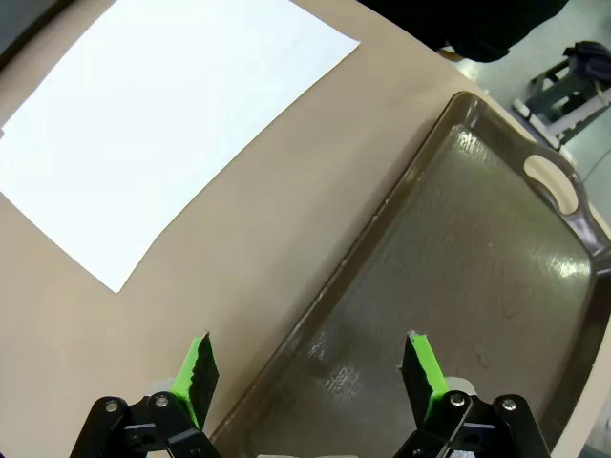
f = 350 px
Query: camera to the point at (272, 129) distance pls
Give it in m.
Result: ~0.268 metres
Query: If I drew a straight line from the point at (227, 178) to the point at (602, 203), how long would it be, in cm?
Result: ~197.3 centimetres
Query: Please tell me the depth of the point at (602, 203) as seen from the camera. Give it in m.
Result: ~1.343 metres
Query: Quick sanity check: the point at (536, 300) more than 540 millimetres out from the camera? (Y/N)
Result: N
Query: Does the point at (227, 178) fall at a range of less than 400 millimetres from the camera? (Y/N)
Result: Y
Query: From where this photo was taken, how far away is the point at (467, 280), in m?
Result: ~0.265 metres
